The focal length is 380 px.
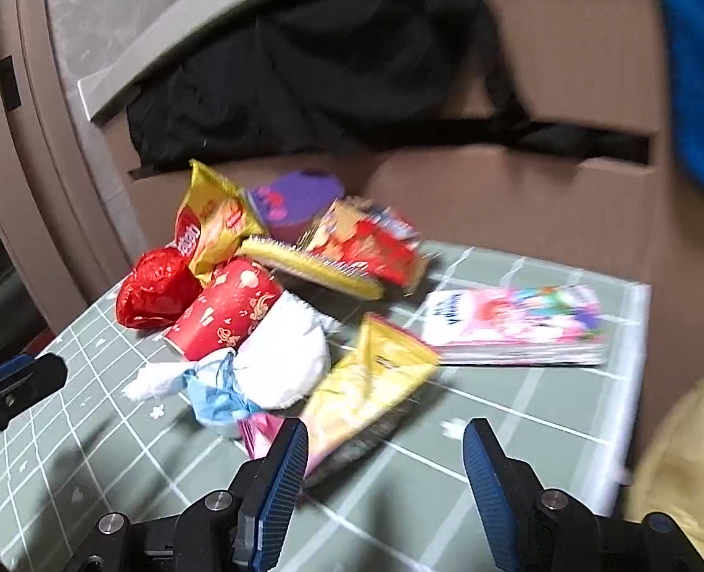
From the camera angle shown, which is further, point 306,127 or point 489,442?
point 306,127

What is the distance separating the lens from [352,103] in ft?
1.010

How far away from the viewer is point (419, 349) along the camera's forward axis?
192mm

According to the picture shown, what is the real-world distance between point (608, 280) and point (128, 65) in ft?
2.236

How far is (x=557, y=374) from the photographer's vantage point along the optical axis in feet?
0.649

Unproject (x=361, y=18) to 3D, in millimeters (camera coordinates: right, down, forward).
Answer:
(2, -215, 249)

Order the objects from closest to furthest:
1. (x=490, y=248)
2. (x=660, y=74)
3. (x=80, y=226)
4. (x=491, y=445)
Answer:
(x=491, y=445) → (x=660, y=74) → (x=490, y=248) → (x=80, y=226)

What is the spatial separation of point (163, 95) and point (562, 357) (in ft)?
1.930

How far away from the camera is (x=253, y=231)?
0.262 meters

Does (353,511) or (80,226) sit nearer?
(353,511)

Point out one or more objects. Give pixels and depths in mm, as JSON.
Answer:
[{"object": "small yellow snack packet", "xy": [369, 398], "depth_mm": 183}, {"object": "flat pink carton", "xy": [517, 324], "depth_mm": 206}, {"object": "red-and-yellow packet", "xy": [369, 244], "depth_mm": 272}]

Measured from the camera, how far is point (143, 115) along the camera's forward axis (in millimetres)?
523

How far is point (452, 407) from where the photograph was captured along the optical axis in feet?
0.660

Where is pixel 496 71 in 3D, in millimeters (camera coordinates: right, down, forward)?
(93, -148, 214)

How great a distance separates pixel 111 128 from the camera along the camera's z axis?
64.7 centimetres

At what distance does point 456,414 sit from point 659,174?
0.720ft

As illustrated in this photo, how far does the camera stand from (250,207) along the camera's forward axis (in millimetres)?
260

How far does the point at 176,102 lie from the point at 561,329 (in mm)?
530
